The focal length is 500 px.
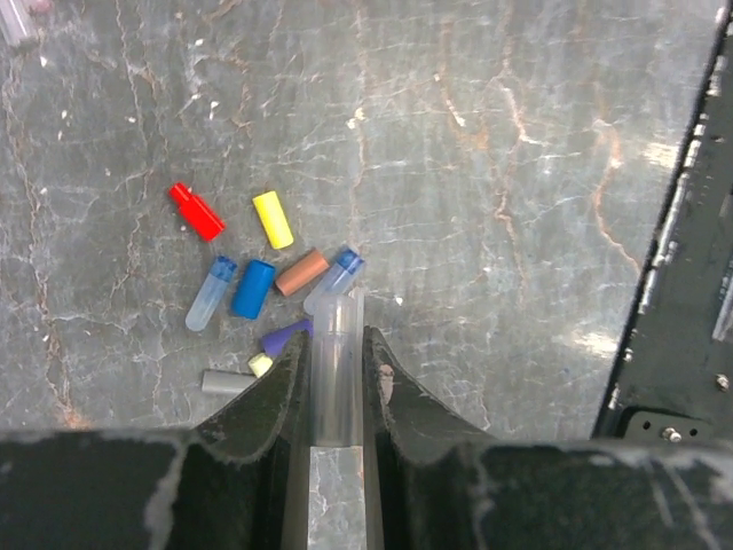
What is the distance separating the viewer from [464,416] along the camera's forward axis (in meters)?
0.326

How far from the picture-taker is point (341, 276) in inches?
11.09

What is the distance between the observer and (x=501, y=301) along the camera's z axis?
0.316 m

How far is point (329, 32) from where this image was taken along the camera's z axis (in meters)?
0.265

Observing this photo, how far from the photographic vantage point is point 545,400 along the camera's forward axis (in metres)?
0.337

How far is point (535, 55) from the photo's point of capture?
292 mm

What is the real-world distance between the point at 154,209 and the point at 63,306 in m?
0.073

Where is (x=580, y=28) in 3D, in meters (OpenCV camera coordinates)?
(0.125, -0.145, 0.294)

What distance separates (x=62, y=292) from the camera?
0.850 ft

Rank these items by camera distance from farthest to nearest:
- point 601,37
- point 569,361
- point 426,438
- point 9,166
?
1. point 569,361
2. point 601,37
3. point 9,166
4. point 426,438

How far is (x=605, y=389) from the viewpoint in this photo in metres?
0.346

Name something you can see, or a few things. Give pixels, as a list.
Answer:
- clear pen cap [337, 372]

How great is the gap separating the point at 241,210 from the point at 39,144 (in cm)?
10.6

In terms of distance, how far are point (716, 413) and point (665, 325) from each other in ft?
0.271

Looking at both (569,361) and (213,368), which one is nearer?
(213,368)

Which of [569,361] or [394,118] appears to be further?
[569,361]

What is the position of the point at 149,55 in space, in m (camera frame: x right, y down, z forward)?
(-0.111, -0.112, 0.248)
